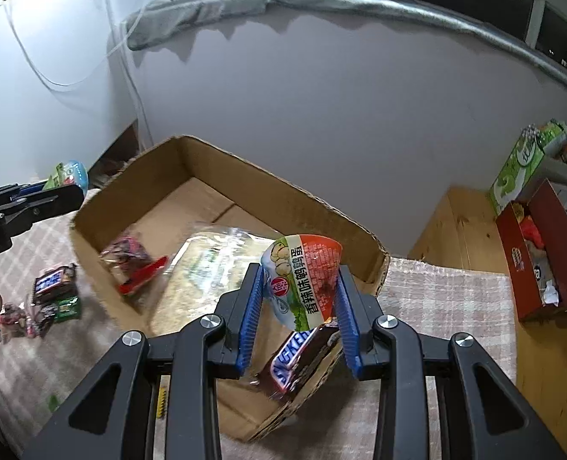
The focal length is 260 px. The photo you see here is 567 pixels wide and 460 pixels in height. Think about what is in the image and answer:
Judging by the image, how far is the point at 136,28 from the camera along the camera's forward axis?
432mm

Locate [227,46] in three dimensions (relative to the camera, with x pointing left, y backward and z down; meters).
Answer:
(0.131, -0.473, -0.405)

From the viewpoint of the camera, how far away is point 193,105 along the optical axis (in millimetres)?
617

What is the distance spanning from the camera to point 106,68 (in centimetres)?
48.6

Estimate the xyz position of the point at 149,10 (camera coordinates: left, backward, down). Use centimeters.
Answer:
(35.4, -42.2, -54.3)

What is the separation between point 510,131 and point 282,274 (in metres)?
0.71

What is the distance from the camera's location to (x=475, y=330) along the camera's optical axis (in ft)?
0.61

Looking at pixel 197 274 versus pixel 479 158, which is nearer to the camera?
pixel 197 274

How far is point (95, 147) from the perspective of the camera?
1.834 feet

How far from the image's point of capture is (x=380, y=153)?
610 millimetres

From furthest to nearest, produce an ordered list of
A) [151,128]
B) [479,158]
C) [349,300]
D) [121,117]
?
[151,128], [121,117], [479,158], [349,300]

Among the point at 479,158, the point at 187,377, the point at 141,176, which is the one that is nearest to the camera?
the point at 187,377

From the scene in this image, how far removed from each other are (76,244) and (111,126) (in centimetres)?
58.9

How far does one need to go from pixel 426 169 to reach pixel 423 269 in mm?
495

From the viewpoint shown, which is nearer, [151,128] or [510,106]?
[510,106]

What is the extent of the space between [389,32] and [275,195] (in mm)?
436

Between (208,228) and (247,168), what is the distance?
0.07 m

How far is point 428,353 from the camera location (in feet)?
0.22

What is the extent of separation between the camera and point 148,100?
2.061 ft

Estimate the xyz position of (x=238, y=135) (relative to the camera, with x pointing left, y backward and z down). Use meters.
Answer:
(0.123, -0.667, -0.251)

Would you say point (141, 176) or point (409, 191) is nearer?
point (141, 176)

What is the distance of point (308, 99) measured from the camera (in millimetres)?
541

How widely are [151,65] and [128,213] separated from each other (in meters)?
0.53
